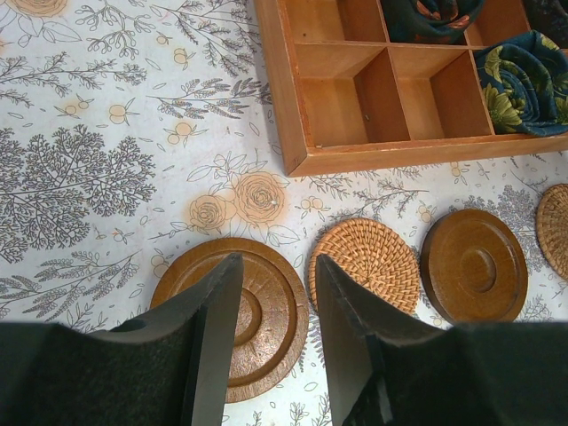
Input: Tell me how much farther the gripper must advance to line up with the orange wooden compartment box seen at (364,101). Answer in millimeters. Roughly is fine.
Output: The orange wooden compartment box seen at (364,101) is 193 mm ahead.
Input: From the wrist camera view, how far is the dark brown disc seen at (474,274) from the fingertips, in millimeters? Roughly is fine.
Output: Roughly 233 mm.
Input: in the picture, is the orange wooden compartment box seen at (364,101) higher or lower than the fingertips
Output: The orange wooden compartment box seen at (364,101) is higher in the picture.
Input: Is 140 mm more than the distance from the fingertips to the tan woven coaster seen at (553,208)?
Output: No.
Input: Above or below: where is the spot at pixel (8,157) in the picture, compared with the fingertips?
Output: The spot at pixel (8,157) appears above the fingertips in the picture.
